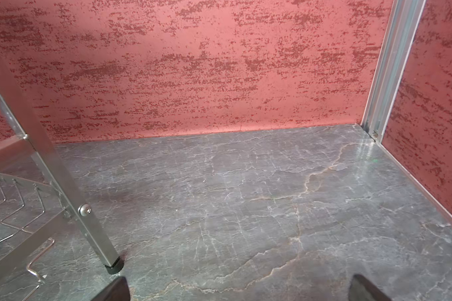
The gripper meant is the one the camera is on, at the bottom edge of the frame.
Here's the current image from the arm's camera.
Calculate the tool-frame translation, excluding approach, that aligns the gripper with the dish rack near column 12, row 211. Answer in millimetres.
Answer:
315 mm left and 114 mm down.
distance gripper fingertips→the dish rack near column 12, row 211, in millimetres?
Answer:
389 mm.
